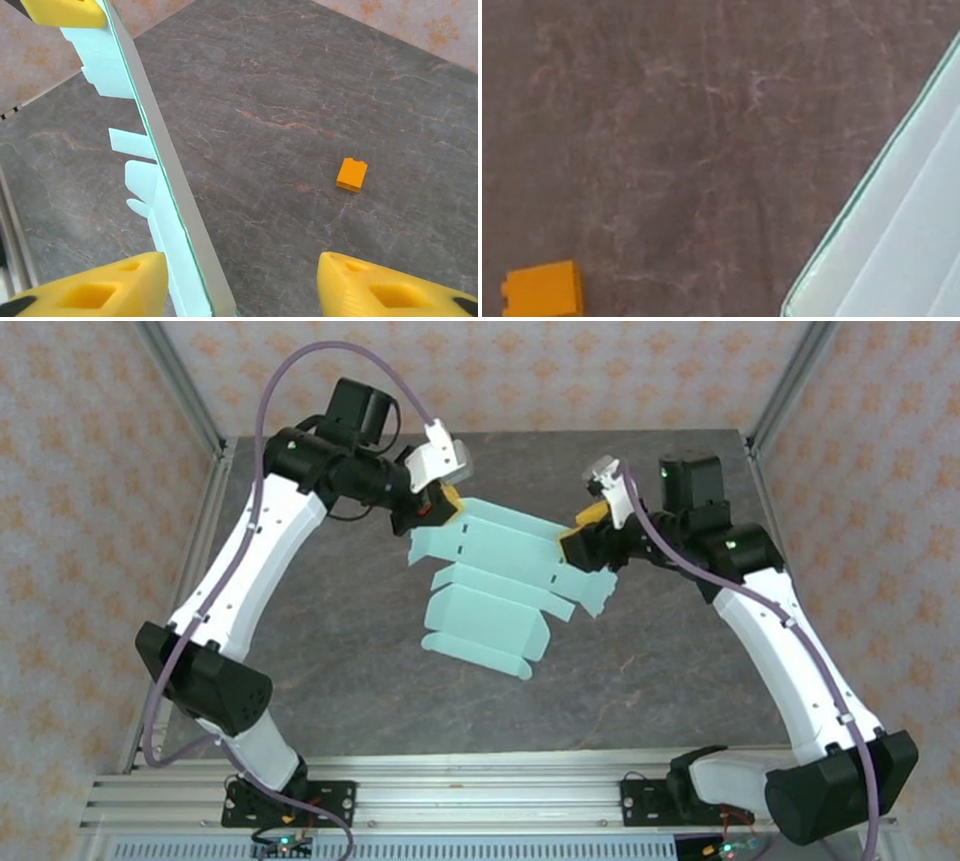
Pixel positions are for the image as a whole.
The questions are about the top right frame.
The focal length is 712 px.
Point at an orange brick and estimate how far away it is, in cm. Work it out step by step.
Position in the image: (544, 294)
Opposite edges: (503, 301), (583, 288)
Apparent size = sqrt((583 - 503)^2 + (301 - 288)^2) = 81 px
Actual size: about 4.6 cm
Distance = focal length * actual size / apparent size = 712 * 4.6 / 81 = 40.4 cm
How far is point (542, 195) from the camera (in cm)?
44.7
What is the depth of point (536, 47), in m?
0.49
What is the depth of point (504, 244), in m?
0.43
